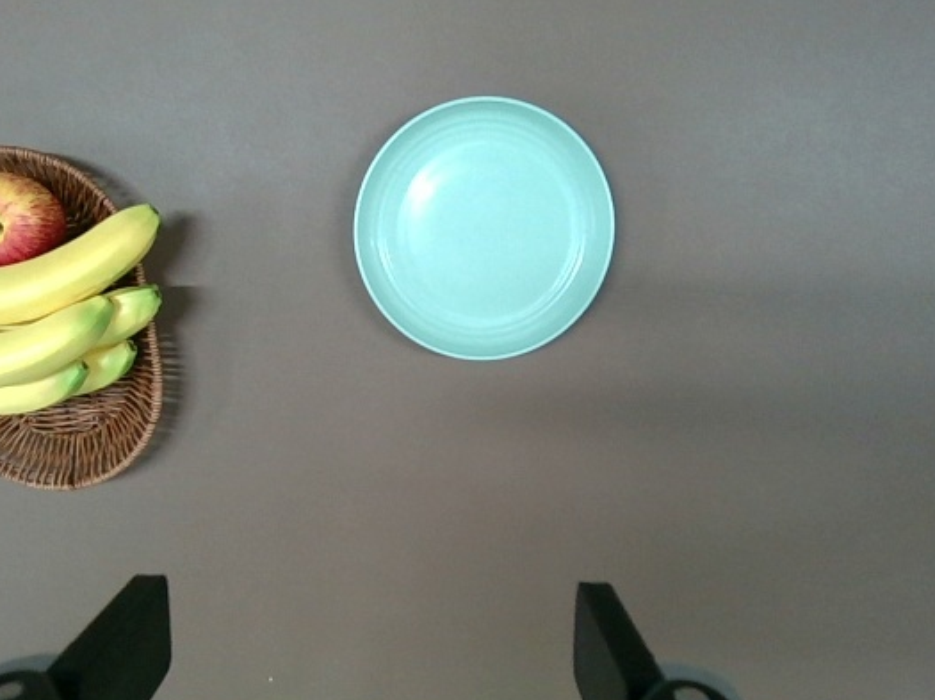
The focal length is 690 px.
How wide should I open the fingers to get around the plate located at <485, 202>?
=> around 19.7 centimeters
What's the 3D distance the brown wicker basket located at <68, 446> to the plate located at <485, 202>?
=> around 41.1 centimeters
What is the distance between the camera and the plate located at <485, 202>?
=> around 54.2 centimeters
